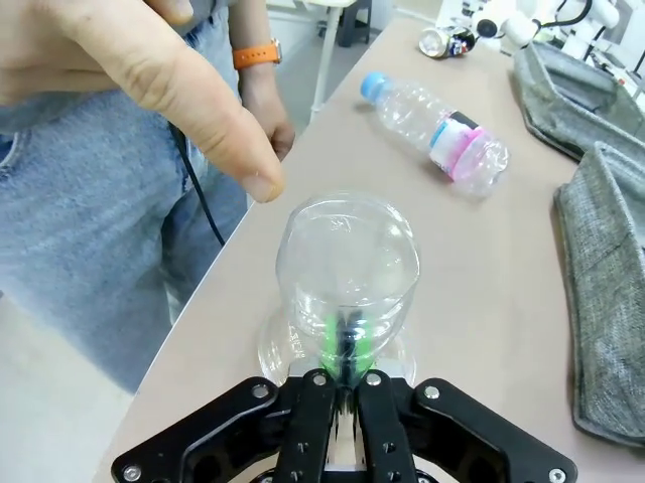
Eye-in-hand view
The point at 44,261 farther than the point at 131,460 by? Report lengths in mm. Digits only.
141
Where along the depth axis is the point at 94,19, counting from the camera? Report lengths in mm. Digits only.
70
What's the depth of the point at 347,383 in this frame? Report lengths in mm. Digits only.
114
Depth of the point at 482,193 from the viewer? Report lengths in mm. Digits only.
309
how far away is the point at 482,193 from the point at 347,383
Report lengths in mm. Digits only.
254
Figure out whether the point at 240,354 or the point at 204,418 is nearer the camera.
point at 204,418
